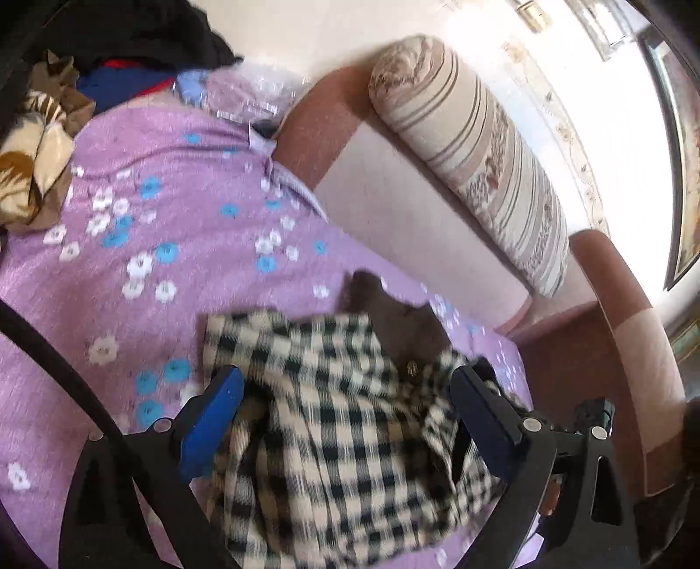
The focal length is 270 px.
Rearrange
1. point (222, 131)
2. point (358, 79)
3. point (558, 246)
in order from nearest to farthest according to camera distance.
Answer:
point (222, 131) → point (358, 79) → point (558, 246)

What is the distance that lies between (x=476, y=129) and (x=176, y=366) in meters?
0.540

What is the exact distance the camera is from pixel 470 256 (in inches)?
20.89

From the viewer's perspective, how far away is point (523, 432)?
0.061 metres

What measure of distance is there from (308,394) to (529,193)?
0.623 meters

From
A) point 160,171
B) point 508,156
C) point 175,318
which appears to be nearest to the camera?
point 175,318

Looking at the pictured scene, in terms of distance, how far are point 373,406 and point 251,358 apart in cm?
12.0

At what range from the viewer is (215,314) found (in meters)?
0.219

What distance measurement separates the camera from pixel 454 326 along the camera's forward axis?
52.6cm

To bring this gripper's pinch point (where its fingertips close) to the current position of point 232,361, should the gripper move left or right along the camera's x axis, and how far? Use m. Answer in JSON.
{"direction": "left", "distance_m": 0.087}

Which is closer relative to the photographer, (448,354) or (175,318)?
(175,318)

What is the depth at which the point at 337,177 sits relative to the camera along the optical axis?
1.338 ft

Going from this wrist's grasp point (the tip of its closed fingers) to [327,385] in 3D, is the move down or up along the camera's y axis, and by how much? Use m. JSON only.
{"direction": "down", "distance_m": 0.046}

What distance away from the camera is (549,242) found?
1.827 ft

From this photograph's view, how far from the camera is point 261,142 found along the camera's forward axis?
1.167 feet

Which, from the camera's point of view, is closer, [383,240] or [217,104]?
[217,104]

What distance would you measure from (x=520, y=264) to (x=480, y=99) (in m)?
0.383

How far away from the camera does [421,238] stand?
491 millimetres

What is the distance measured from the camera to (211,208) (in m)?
0.273

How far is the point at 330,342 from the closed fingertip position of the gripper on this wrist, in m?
0.135

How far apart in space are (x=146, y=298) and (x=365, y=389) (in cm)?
22.2

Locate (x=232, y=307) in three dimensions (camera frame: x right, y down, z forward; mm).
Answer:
(-109, 14, 236)

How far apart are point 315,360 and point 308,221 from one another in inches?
9.42

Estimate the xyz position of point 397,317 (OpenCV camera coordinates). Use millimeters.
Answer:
(69, 34, 367)

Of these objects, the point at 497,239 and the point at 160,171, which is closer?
the point at 160,171

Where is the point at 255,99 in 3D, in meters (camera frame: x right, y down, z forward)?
(-0.159, -0.331, 0.354)

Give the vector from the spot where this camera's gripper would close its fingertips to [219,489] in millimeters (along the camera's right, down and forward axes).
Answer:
(-88, 100, 1)
